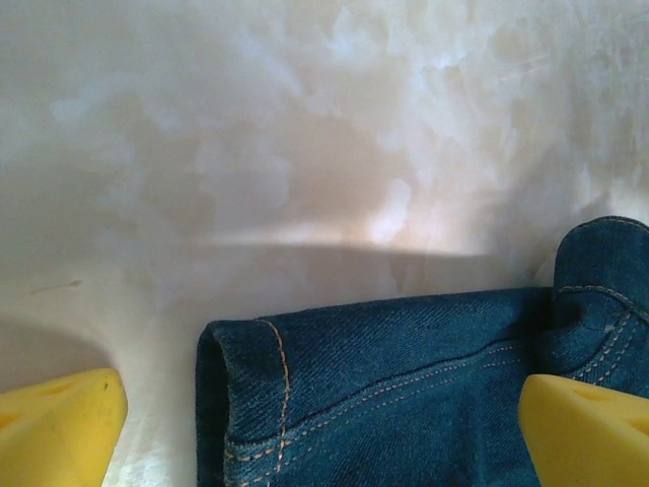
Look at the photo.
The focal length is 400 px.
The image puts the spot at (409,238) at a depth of fifteen centimetres.
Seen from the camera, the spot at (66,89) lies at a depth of nine centimetres.
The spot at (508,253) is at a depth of nineteen centimetres.
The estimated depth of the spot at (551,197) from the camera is twenty-one centimetres.
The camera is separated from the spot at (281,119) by twelve centimetres.
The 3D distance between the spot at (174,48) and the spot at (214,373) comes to eight centimetres.
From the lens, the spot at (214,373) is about ten centimetres away.
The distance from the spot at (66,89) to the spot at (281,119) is five centimetres.
